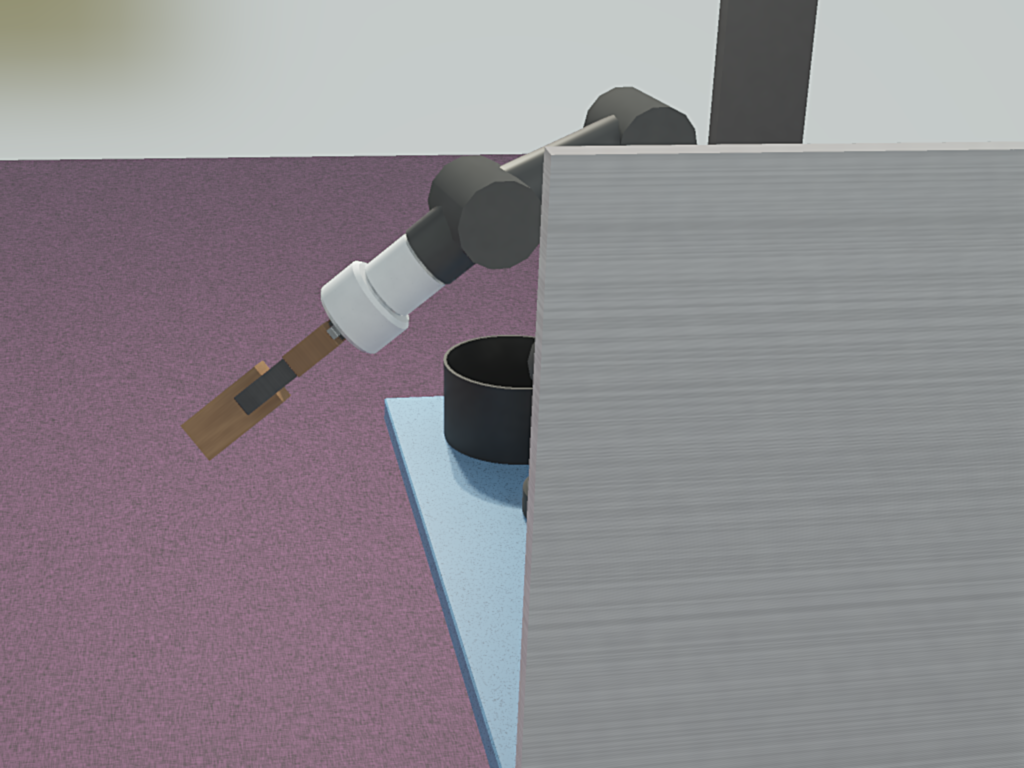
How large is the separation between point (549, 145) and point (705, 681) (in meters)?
0.574

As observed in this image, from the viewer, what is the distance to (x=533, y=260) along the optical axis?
524.4cm

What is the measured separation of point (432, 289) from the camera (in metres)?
1.513

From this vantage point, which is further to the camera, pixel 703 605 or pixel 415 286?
pixel 415 286

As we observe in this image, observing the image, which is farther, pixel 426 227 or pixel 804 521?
pixel 426 227

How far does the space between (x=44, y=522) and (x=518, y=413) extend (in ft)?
6.349

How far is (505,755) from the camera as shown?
1348mm

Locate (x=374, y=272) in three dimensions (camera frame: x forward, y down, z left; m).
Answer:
(1.509, -0.103, 0.127)

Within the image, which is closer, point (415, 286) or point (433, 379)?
point (415, 286)

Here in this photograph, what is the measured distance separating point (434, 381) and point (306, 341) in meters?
2.769

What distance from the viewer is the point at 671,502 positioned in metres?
1.127

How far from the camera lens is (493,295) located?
4918mm

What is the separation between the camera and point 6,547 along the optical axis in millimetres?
3367

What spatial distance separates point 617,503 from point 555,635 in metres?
0.108

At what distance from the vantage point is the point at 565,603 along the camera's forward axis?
114.2 centimetres

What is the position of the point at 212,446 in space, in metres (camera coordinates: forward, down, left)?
(1.568, 0.060, 0.287)

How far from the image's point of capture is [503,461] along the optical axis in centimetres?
186.3

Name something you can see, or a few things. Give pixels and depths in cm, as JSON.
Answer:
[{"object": "block", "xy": [229, 415], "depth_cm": 156.2}]
